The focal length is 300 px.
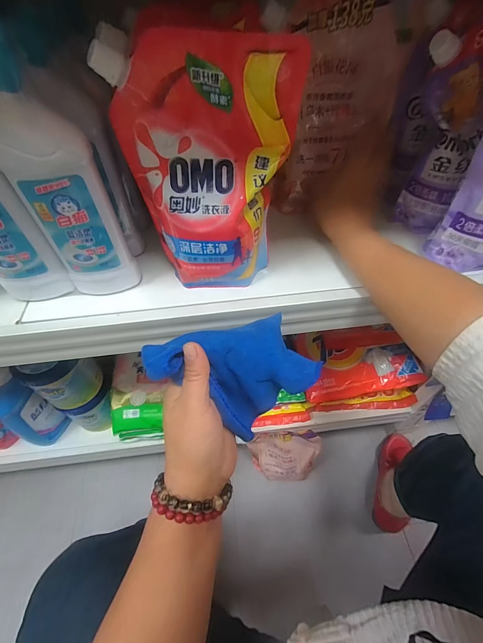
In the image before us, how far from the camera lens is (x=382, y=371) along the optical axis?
681mm

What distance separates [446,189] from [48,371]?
0.666 metres

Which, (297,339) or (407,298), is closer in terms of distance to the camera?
(407,298)

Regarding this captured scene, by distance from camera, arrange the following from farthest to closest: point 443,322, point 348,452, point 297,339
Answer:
point 348,452 → point 297,339 → point 443,322

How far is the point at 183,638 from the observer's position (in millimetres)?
250

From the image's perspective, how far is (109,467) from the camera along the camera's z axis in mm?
810

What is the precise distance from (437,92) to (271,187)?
226mm

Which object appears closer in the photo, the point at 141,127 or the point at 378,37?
the point at 141,127

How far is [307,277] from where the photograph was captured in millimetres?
392

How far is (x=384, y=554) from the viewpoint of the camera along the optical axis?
2.253 feet

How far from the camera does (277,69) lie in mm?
249

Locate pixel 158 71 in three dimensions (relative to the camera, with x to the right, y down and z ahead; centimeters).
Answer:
(-6.7, -20.2, 24.4)

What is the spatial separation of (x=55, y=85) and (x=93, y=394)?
0.518m

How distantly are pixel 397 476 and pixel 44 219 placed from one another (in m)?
0.743

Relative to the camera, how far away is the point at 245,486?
0.790m

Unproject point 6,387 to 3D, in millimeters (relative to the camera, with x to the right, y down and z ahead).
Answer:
(-441, 123, 570)

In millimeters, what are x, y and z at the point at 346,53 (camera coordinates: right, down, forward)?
(126, -323, 366)

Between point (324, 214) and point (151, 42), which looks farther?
point (324, 214)

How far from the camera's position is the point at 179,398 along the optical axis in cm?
25.8

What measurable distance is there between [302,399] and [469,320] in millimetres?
481

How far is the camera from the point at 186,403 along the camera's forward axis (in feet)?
0.827

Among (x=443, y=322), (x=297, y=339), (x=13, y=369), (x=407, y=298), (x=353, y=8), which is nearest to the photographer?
(x=443, y=322)

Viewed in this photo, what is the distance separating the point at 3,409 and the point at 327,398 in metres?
0.667
